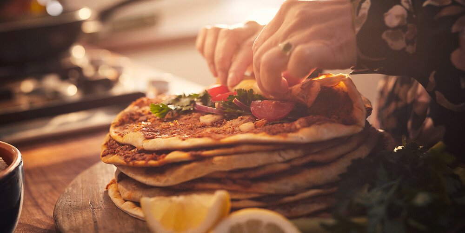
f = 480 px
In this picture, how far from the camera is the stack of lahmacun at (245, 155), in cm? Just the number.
39.8

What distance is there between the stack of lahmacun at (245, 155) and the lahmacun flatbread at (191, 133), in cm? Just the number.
6.8

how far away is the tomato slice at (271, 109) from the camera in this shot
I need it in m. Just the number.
0.453

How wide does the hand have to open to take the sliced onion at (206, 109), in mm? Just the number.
6

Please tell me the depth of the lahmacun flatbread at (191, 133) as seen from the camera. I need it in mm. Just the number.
444

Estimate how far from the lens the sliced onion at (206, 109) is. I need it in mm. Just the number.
502

